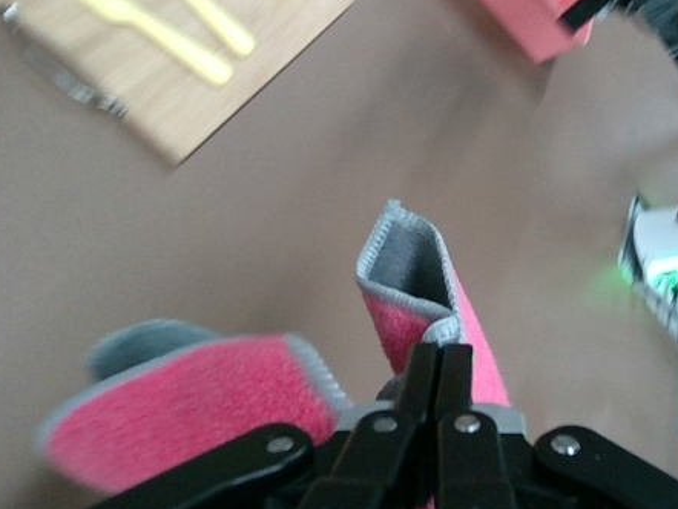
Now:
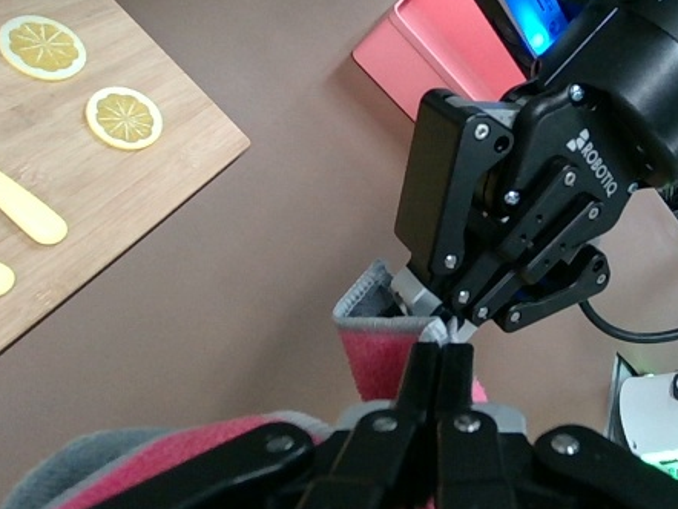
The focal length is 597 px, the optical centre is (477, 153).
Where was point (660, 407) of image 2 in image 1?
[667, 229]
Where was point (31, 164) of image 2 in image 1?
[225, 1]
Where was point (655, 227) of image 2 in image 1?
[675, 103]
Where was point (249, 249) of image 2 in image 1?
[360, 76]
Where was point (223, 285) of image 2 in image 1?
[346, 99]
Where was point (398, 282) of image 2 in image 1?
moved
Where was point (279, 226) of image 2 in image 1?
[379, 62]
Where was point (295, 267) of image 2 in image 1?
[391, 93]
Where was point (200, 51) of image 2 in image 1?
out of view
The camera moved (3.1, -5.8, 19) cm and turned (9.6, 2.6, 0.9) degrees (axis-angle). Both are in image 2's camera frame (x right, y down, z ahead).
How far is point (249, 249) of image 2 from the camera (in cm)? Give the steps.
Match in image 1: (360, 76)
Lens distortion: small
Without the rotation = (360, 76) rotated by (-9.6, -2.6, -0.9) degrees = (332, 178)
Shift in x = 332 − 249 = 83 px
Pixels from centre = 332 − 477 = -145 px
Depth = (focal length × move right − pixels from centre × move ahead) ÷ shift = (597 × 3.1 − (-145) × 19) ÷ 83 = (1850.7 − (-2755)) ÷ 83 = 4605.7 ÷ 83 = 55.5 cm
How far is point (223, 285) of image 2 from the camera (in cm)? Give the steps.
Match in image 1: (346, 99)
Lens distortion: small
Without the rotation = (346, 99) rotated by (-9.6, -2.6, -0.9) degrees = (317, 202)
Shift in x = 317 − 223 = 94 px
Pixels from centre = 317 − 477 = -160 px
Depth = (focal length × move right − pixels from centre × move ahead) ÷ shift = (597 × 3.1 − (-160) × 19) ÷ 94 = (1850.7 − (-3040)) ÷ 94 = 4890.7 ÷ 94 = 52.0 cm
